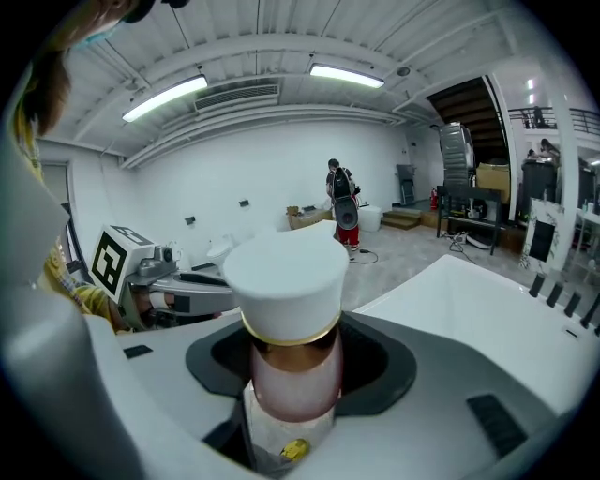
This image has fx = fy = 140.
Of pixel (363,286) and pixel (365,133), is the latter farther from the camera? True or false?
true

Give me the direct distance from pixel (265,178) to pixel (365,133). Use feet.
8.3 feet

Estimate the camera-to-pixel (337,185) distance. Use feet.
6.1 feet

